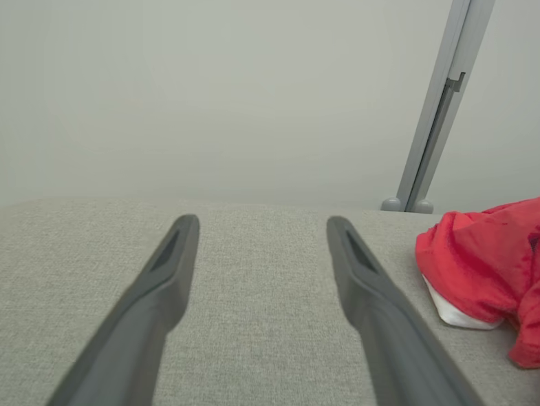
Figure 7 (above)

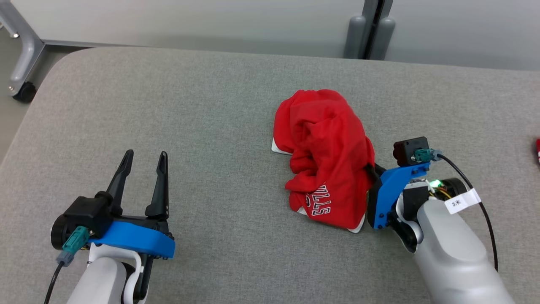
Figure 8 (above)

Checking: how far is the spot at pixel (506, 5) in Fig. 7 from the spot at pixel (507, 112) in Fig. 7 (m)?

0.188 metres

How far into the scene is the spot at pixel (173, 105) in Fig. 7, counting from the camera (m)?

0.642 metres

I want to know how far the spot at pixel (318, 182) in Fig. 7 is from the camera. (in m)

0.709 metres

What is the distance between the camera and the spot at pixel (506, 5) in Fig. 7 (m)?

0.538 metres

